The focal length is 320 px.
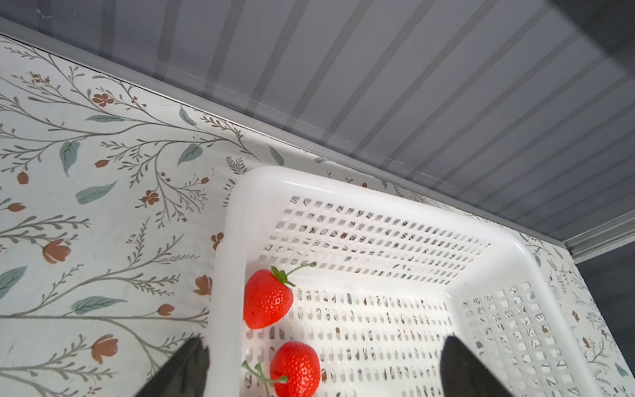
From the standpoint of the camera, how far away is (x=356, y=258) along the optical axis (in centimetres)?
31.6

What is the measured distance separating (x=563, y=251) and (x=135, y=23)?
2.690ft

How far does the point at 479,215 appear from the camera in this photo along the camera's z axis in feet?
1.939

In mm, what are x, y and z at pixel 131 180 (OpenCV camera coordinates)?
(-164, -16, 284)

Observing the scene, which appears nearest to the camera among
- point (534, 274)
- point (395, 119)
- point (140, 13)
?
point (140, 13)

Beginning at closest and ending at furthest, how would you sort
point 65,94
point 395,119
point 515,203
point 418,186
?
point 65,94 < point 395,119 < point 418,186 < point 515,203

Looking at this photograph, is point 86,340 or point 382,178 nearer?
point 86,340

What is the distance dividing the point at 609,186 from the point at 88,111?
789 mm

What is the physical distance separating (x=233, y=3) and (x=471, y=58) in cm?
27.3

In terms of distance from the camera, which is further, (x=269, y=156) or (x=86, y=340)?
(x=269, y=156)

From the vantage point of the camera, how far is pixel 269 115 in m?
0.426

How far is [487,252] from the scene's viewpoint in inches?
13.82

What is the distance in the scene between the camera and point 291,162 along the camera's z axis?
0.394 m

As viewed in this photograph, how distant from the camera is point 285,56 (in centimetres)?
35.8

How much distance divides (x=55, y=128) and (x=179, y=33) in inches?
5.83

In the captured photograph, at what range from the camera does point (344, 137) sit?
0.461 m

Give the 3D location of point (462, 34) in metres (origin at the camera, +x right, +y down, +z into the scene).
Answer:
(0.161, -0.171, 0.339)

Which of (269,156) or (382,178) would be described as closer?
(269,156)

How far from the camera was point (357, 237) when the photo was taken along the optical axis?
0.289 metres

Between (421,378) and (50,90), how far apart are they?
43.7 centimetres

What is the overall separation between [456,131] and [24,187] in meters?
0.480

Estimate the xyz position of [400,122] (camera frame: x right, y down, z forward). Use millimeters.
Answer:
(116, -101, 440)

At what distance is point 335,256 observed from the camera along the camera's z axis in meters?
0.308
